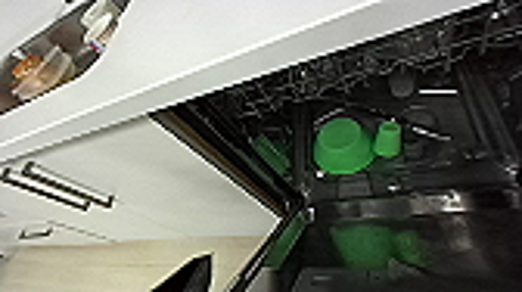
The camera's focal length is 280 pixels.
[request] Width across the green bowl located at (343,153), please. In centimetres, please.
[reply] About 17 cm
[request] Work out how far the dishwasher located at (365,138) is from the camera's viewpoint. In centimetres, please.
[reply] About 90 cm
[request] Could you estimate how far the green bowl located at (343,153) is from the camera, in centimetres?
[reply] About 88 cm
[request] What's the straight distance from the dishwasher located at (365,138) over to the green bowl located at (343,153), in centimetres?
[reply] About 9 cm
